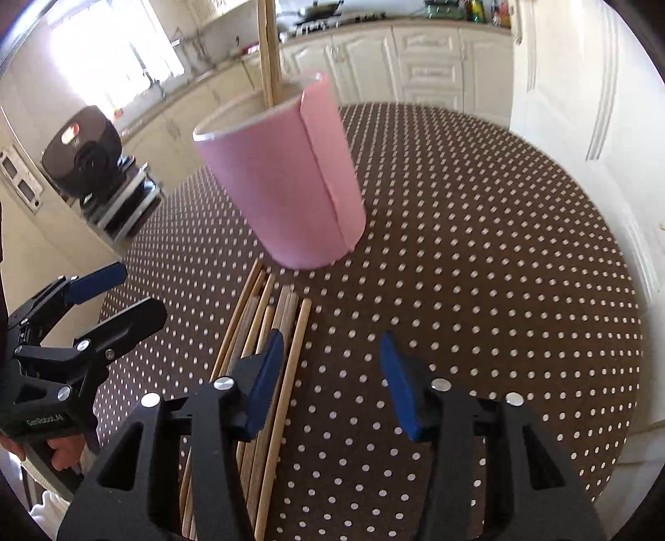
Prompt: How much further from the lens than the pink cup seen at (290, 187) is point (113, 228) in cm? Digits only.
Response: 51.8

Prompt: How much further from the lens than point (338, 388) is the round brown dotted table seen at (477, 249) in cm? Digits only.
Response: 2.2

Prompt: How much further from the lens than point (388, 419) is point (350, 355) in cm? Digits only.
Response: 2.4

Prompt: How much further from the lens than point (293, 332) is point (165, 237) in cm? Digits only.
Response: 10.4

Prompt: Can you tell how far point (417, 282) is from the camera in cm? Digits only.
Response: 15.2

